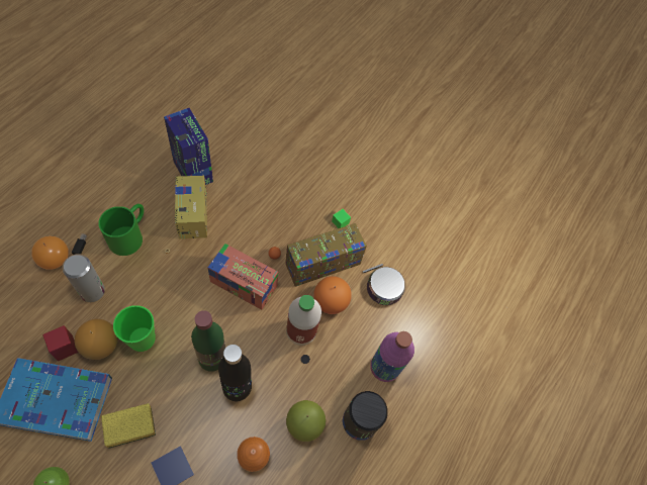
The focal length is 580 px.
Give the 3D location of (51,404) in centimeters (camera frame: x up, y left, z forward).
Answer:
(-31.2, 52.4, 112.2)

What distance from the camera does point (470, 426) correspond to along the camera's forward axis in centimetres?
121.2

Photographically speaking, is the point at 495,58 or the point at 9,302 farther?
the point at 495,58

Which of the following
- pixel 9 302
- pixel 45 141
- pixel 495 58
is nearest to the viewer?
pixel 9 302

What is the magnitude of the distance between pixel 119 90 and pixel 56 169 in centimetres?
28.2

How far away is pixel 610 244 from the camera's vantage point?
146.1 cm

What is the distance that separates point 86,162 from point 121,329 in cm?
47.7

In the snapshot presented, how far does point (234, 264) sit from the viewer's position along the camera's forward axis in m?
1.25

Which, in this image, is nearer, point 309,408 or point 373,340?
point 309,408

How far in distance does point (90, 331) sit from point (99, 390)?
11.7 cm

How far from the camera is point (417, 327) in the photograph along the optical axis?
130.4cm

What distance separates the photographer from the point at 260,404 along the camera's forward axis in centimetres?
119.1

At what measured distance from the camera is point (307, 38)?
1.70 m

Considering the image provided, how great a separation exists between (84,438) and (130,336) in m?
0.22

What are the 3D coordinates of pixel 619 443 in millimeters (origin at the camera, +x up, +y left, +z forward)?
(-422, -622, 1226)

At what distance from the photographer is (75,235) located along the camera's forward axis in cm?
132.8

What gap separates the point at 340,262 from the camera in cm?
130.1
